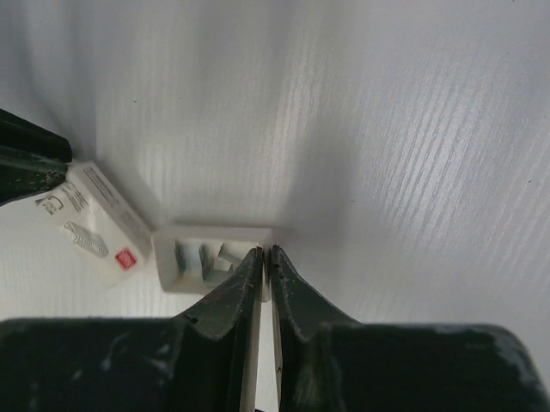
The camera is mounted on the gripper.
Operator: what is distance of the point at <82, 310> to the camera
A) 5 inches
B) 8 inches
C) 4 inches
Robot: B
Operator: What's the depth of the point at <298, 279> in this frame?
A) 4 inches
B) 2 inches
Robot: A
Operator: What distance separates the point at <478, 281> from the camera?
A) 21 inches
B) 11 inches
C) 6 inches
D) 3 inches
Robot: C
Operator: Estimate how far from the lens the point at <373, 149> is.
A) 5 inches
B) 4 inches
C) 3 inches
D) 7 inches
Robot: A
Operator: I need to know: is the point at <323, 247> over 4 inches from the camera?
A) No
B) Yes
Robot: B
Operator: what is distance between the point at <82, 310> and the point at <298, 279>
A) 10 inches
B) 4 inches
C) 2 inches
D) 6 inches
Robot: D
